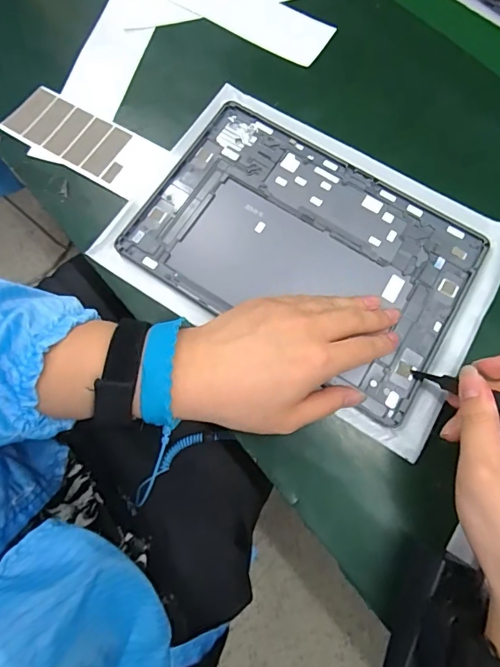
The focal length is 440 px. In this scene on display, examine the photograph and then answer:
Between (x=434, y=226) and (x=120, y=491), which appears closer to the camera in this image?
(x=434, y=226)

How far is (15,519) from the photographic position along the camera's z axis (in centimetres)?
28.6

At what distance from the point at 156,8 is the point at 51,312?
33.3cm

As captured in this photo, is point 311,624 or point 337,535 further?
point 311,624

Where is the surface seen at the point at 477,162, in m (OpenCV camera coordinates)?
(0.196, -0.149, 0.339)

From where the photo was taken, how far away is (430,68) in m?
0.346

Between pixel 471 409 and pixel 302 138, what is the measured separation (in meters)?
0.249

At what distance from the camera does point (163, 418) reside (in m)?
0.274

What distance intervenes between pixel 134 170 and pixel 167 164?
1.17 inches

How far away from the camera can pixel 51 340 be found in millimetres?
275

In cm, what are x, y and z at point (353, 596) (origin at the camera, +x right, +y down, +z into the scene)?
(21.2, 49.5, 97.7)

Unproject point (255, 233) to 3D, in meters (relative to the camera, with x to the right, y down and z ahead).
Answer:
(0.005, -0.086, 0.348)

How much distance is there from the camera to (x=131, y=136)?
1.209ft

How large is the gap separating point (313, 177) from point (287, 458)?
0.219 metres

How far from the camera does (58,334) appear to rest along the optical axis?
277 millimetres

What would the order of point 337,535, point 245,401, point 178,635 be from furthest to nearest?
point 178,635, point 337,535, point 245,401

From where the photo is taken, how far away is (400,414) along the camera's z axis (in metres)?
0.319

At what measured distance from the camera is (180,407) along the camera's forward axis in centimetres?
27.2

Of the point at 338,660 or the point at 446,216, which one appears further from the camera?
the point at 338,660

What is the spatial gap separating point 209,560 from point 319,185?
0.348 m

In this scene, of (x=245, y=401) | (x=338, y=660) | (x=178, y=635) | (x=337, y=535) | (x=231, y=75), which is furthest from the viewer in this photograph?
(x=338, y=660)

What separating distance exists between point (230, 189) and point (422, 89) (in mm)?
196

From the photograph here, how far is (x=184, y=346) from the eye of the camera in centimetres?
27.6
